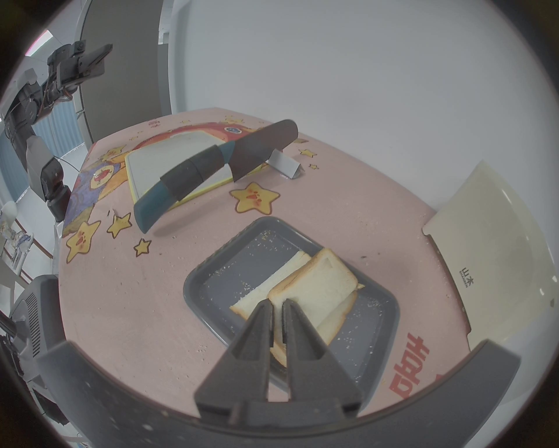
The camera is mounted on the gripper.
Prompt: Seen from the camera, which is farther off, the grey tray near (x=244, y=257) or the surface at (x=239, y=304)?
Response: The grey tray near (x=244, y=257) is deeper.

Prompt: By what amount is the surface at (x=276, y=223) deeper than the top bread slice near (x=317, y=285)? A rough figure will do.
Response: The surface at (x=276, y=223) sits 55 millimeters further back.

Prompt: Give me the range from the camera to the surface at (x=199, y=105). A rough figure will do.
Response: 694 millimeters or so.

